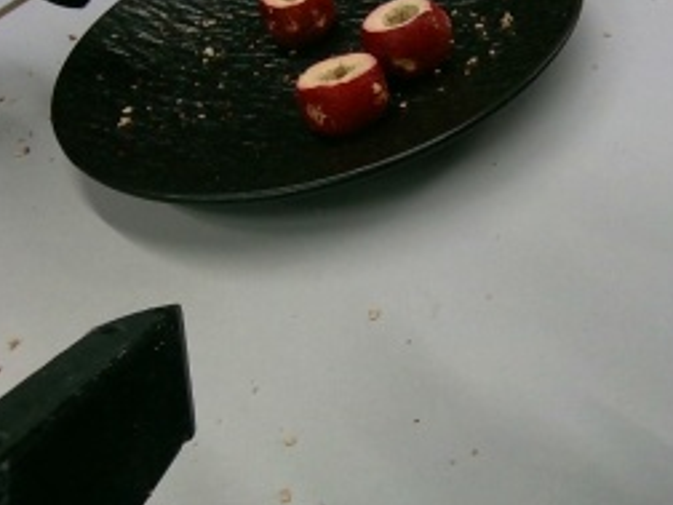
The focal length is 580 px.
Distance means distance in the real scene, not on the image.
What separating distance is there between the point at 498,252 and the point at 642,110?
0.076m

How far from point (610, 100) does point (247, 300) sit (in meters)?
0.138

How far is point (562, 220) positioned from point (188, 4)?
0.210 metres

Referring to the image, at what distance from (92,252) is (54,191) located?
0.046 meters

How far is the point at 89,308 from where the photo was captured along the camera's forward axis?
194 millimetres

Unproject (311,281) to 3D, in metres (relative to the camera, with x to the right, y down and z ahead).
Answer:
(-0.007, 0.009, 0.175)

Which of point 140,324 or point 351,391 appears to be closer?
point 140,324

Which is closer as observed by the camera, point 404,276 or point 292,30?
point 404,276

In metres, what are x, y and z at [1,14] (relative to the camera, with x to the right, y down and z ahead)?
(-0.198, -0.142, 0.383)

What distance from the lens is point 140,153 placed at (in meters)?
0.209

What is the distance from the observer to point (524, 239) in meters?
0.162

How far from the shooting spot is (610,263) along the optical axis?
14.8cm

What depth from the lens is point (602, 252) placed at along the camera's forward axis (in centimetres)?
15.2

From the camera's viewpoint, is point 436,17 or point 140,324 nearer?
point 140,324

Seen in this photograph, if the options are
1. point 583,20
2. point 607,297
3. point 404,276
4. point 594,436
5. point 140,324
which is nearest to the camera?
point 140,324

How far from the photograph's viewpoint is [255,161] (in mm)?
192

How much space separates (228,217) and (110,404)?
0.134 m

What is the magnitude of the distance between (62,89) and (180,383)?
0.633ft

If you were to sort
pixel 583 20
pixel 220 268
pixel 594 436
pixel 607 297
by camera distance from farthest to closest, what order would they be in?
pixel 583 20 > pixel 220 268 > pixel 607 297 > pixel 594 436

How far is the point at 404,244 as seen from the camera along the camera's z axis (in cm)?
17.4

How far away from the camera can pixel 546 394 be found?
0.430ft

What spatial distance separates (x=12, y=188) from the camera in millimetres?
252

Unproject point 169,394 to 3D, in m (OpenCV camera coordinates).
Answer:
(-0.024, 0.021, 0.088)
